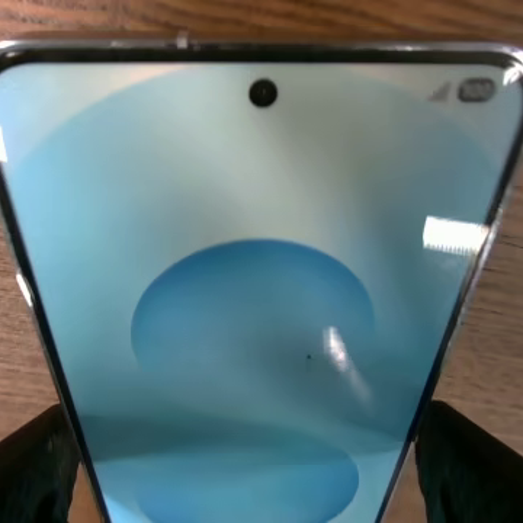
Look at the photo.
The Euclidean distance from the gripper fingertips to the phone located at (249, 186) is 2.0 in.
